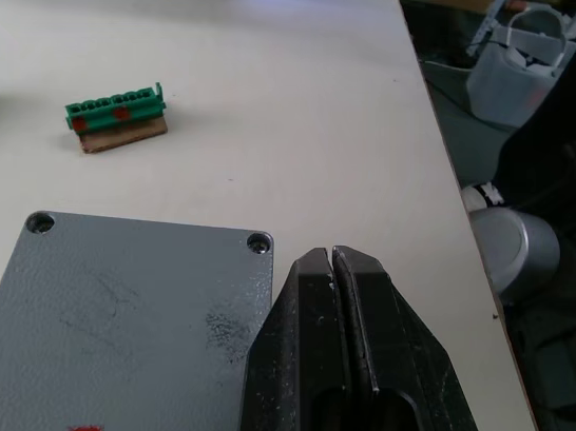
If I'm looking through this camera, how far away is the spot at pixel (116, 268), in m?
0.11 metres.
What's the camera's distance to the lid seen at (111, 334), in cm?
The depth is 10 centimetres.
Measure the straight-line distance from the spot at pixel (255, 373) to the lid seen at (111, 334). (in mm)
roughly 58 millimetres
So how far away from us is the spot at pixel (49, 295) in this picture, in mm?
I'd estimate 107 millimetres.
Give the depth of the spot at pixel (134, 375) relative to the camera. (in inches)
4 inches, roughly.
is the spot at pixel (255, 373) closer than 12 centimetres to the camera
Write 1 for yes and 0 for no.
1
